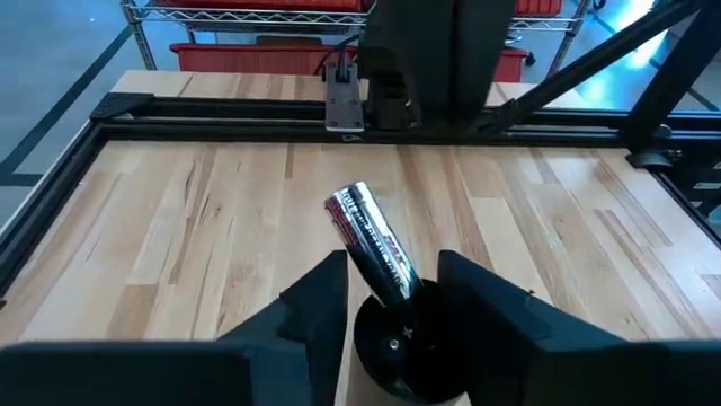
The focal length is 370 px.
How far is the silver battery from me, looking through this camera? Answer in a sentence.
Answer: I'd estimate 92 mm.
